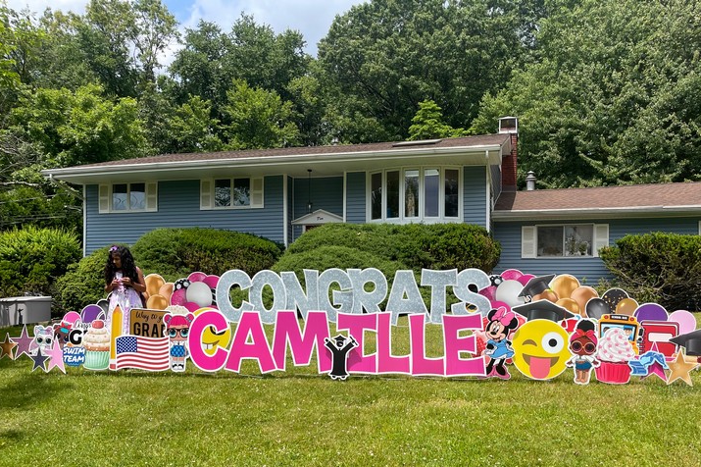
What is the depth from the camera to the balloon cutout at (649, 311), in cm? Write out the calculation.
Edge pixels: (634, 314), (668, 312)
True size parallel to the image plane: about 38.2 cm
Size in the image = sqrt((668 - 634)^2 + (314 - 312)^2) = 34 px
Focal length: about 490 px
Depth = focal length * true size / size in the image = 490 * 38.2 / 34 = 550.5 cm
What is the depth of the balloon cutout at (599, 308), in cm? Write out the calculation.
Edge pixels: (585, 309), (610, 309)
True size parallel to the image plane: about 32.8 cm
Size in the image = 610 - 585 = 25 px
Depth = focal length * true size / size in the image = 490 * 32.8 / 25 = 642.9 cm
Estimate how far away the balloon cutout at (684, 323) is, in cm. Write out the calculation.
Edge pixels: (667, 320), (696, 320)
True size parallel to the image plane: about 31.4 cm
Size in the image = 696 - 667 = 29 px
Depth = focal length * true size / size in the image = 490 * 31.4 / 29 = 530.6 cm
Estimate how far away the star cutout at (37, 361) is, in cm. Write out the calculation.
Edge pixels: (38, 348), (38, 369)
True size parallel to the image plane: about 26.2 cm
Size in the image = 369 - 348 = 21 px
Depth = focal length * true size / size in the image = 490 * 26.2 / 21 = 611.3 cm
